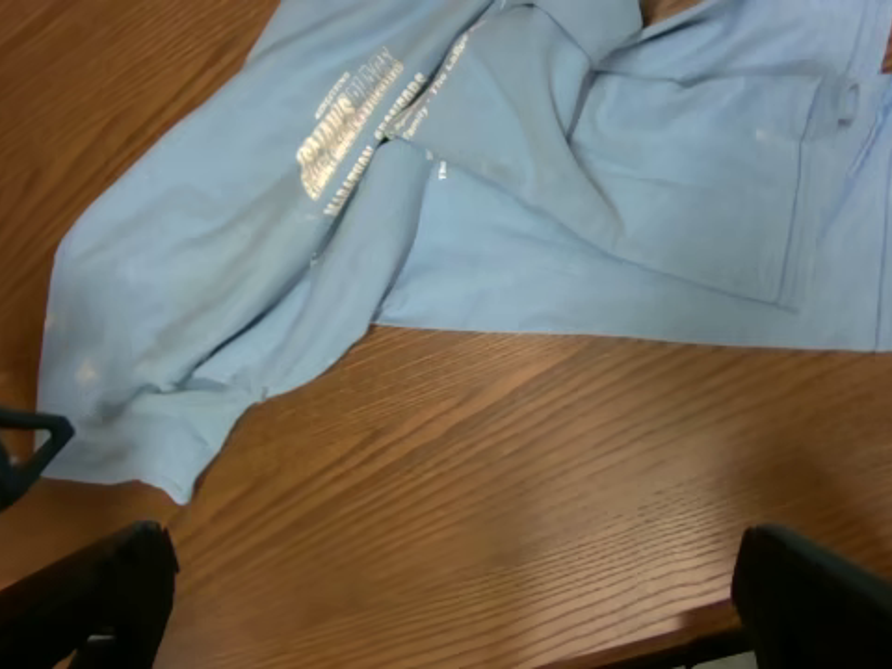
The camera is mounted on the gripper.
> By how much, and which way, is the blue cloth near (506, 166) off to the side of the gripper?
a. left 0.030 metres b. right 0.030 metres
b
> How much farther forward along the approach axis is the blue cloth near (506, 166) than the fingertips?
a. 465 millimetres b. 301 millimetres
b
